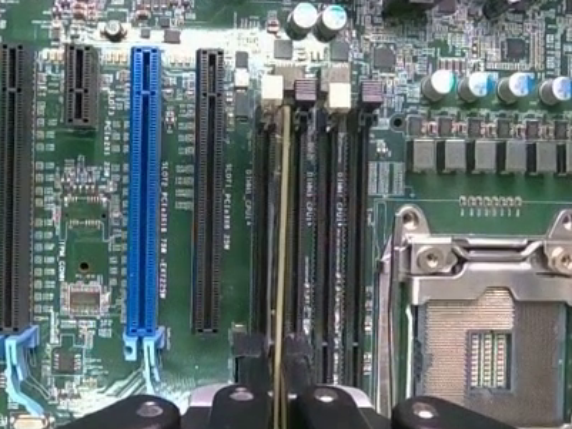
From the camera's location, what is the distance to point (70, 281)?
179 mm

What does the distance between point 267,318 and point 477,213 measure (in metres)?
0.08

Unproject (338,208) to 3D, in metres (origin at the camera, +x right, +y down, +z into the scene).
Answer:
(0.017, -0.002, 0.189)

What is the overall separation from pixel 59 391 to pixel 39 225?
0.06 metres

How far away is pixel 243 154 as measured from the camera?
0.18 m

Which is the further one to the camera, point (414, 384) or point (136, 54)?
point (414, 384)

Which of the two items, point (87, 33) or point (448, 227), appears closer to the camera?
point (87, 33)

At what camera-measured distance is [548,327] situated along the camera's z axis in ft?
0.66

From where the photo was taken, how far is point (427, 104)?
0.19 m

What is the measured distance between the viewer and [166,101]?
181 millimetres

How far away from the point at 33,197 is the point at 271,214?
0.255ft

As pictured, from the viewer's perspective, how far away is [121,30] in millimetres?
176

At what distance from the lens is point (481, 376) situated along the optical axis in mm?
199

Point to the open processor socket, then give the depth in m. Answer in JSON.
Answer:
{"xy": [494, 338], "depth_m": 0.199}

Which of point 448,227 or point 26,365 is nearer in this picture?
point 26,365

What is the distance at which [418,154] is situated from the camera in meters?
0.19

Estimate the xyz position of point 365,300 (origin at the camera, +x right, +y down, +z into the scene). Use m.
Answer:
(0.026, 0.028, 0.192)

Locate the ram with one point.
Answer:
(283, 268)

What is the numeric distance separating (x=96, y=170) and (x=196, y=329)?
0.06 metres
